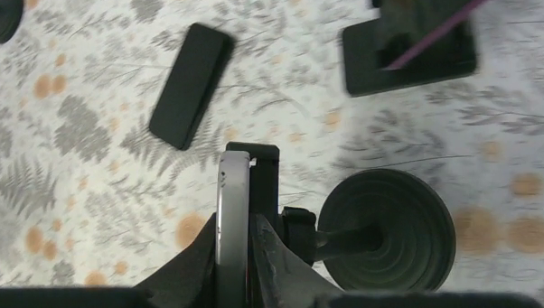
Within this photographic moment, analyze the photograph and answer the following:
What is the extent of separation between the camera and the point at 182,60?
475mm

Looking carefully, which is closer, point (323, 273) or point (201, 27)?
point (323, 273)

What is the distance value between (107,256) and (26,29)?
420 millimetres

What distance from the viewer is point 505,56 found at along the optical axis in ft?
1.125

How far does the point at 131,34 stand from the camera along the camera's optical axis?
0.526 meters

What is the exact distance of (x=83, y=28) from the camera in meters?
0.568

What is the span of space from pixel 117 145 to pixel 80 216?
11.5 cm

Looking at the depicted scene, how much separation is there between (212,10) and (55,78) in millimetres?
288

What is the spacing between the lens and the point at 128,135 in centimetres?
50.2

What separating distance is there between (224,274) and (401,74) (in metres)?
0.320

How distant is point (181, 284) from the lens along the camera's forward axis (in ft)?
0.254

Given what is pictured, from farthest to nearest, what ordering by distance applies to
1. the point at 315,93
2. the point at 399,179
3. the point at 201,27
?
the point at 201,27 > the point at 315,93 > the point at 399,179

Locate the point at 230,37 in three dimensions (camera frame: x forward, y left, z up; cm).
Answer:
(44.7, 4.8, 13.2)

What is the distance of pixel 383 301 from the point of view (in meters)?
0.034

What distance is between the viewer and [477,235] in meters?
0.331

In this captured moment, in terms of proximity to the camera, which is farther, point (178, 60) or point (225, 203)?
point (178, 60)

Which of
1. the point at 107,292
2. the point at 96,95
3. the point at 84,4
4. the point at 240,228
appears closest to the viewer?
the point at 107,292

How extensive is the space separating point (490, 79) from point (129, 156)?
40.4 centimetres

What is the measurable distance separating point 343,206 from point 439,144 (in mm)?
101

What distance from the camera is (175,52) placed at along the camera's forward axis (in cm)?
49.0

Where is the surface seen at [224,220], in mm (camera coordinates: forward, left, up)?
(95, 12, -17)

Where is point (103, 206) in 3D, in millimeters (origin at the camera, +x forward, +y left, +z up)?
(505, 227, -70)

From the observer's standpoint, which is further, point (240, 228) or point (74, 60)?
point (74, 60)
